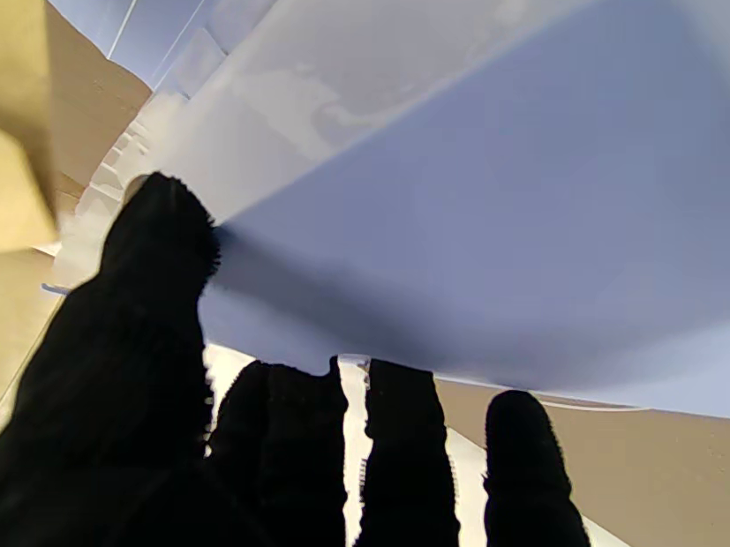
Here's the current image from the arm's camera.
How much distance separates the camera from the spot at pixel (71, 134)? The spot at pixel (71, 134) is at a depth of 387 millimeters.
Depth reading at the spot at pixel (39, 293)? The camera sees the spot at pixel (39, 293) at a depth of 442 millimeters.
Give the depth of the spot at pixel (707, 440) relative to the camera. The camera sees the spot at pixel (707, 440) at a depth of 299 millimeters.
Verify: the spot at pixel (87, 121) has smaller depth from the camera than the spot at pixel (450, 445). yes
